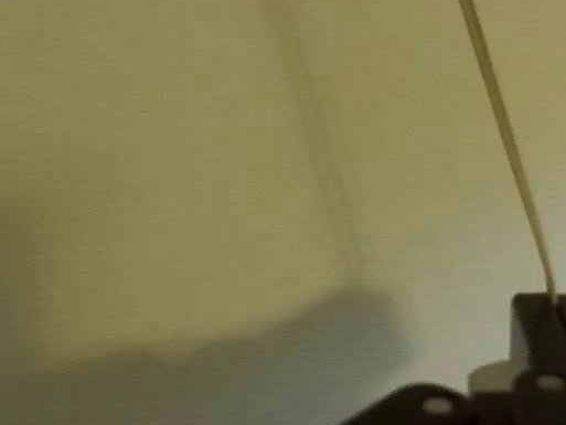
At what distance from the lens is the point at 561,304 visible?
6.03 inches

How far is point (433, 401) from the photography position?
0.380ft

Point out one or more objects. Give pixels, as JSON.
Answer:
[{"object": "cord", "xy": [487, 66]}]

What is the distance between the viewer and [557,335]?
0.455ft

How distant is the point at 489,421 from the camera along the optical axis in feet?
0.395

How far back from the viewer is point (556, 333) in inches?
5.51
